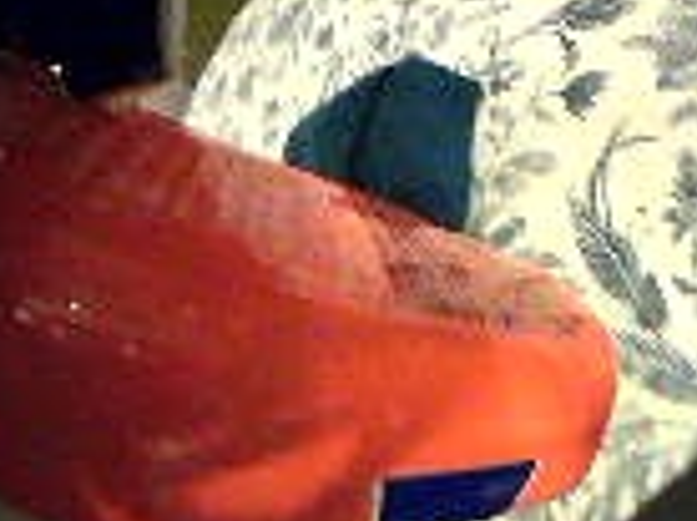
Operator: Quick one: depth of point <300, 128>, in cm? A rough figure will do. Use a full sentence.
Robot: The range from the camera to point <300, 128> is 24 cm.
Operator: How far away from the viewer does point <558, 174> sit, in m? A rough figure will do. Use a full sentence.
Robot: Point <558, 174> sits 0.22 m from the camera.
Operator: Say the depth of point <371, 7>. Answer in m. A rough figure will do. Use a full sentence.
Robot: The depth of point <371, 7> is 0.41 m.
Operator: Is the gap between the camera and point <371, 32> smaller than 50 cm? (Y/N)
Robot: Y
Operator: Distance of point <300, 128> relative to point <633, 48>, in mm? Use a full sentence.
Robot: The direct distance between point <633, 48> and point <300, 128> works out to 225 mm.
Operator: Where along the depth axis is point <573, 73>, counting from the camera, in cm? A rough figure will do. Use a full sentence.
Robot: Point <573, 73> lies at roughly 22 cm from the camera.
